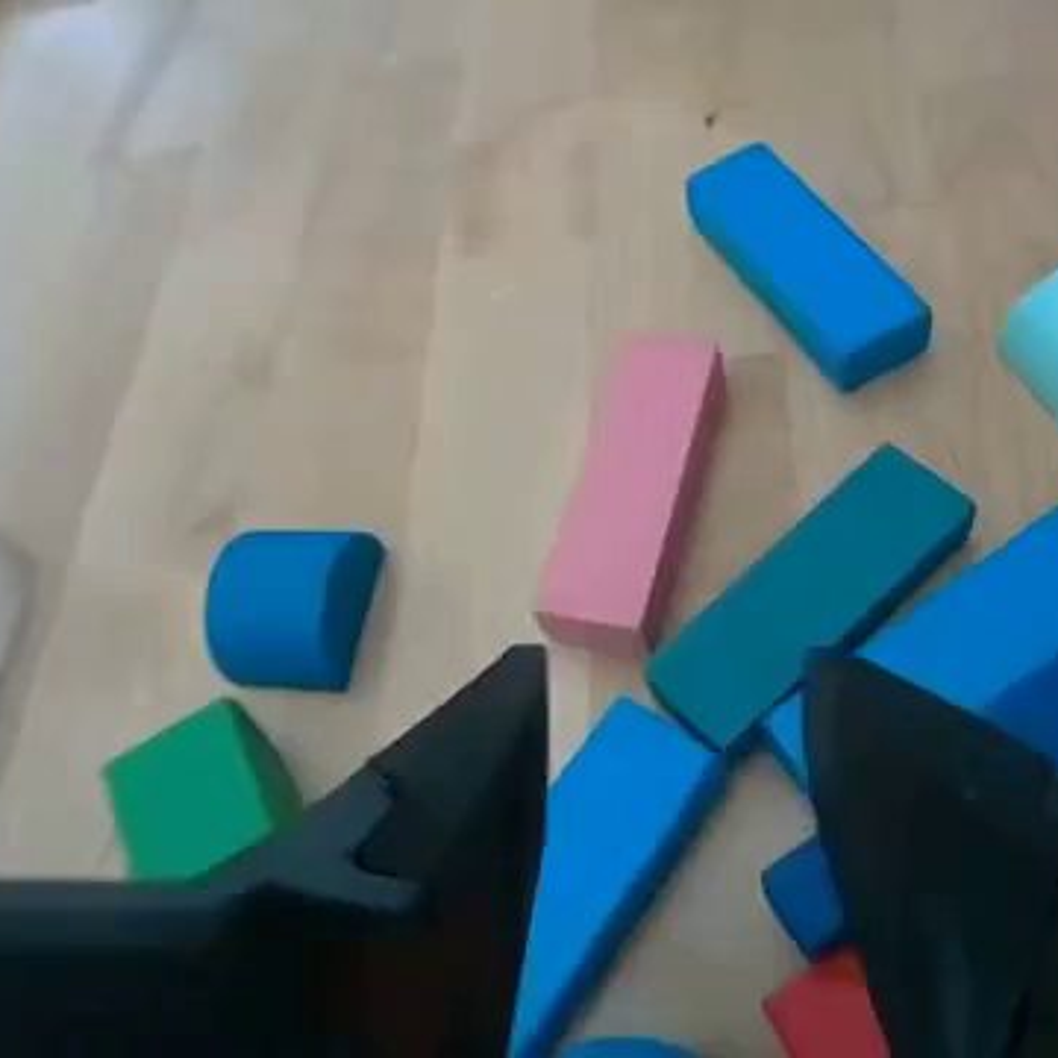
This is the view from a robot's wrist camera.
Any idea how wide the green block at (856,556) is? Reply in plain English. Approximately 2.5 centimeters.
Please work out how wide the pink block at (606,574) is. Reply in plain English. I'd estimate 2.5 centimeters.
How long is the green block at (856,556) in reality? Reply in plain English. Maybe 7.3 centimeters.
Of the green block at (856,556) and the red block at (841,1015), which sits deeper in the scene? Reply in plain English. the green block
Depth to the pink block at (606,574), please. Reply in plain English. 20.0 centimeters.
